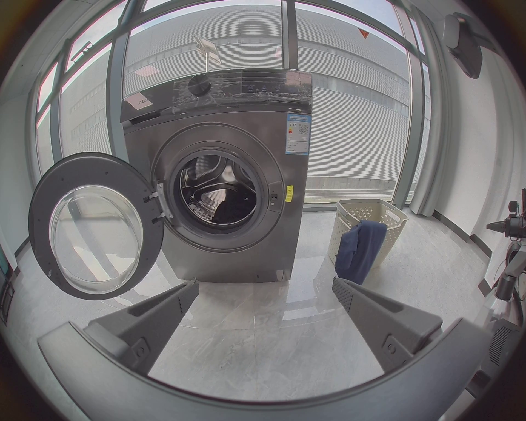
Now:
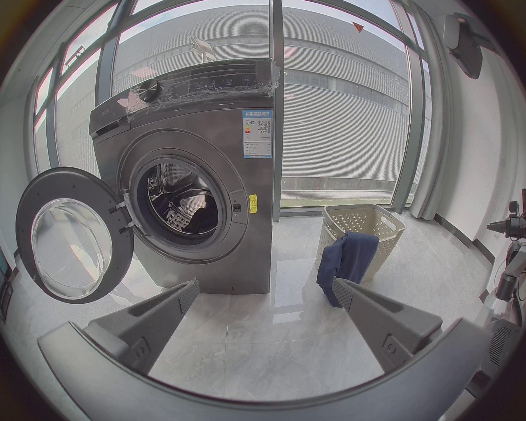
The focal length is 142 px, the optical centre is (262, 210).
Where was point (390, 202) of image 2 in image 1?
[391, 200]
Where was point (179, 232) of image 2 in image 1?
[209, 222]
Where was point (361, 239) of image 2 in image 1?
[373, 226]
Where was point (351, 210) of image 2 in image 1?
[359, 204]
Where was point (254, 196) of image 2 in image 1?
[290, 187]
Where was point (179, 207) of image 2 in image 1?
[200, 201]
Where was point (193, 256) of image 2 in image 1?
[223, 245]
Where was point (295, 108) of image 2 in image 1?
hidden
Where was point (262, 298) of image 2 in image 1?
[284, 285]
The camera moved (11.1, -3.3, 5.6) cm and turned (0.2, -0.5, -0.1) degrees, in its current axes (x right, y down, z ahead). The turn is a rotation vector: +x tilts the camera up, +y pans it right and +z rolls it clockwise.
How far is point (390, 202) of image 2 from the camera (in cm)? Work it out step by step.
In image 1: (391, 200)
Lens distortion: too large to triangulate
Depth by eye ≈ 136.1 cm
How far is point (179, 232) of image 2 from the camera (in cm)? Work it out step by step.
In image 1: (209, 222)
Lens distortion: too large to triangulate
Depth by eye ≈ 51.0 cm
